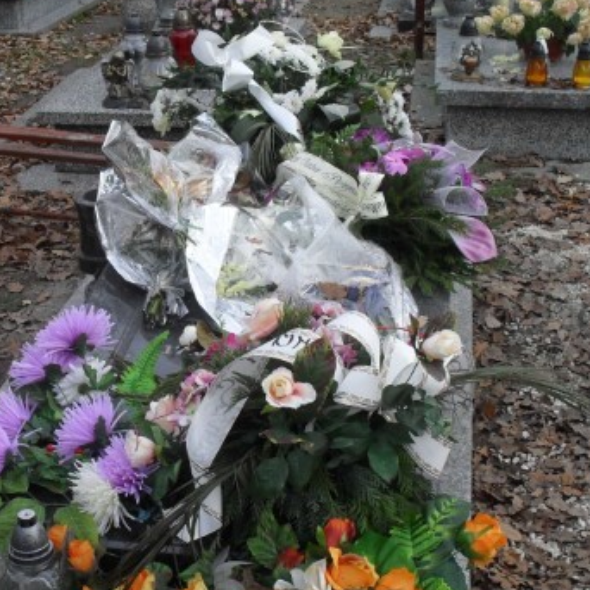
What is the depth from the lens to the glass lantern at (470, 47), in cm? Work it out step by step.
Edge pixels: (471, 16), (470, 76)
Physical size across the view ≈ 26.1 cm
Apparent size = √((471 − 470)² + (76 − 16)²) = 60 px
Focal length ≈ 1120 px
Distance = focal length × physical size / apparent size = 1120 × 26.1 / 60 = 487.2 cm
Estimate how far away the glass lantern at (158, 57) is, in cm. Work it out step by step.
Edge pixels: (165, 35), (146, 91)
Physical size across the view ≈ 25.6 cm
Apparent size = √((165 − 146)² + (91 − 35)²) = 59 px
Distance = focal length × physical size / apparent size = 1120 × 25.6 / 59 = 486.0 cm
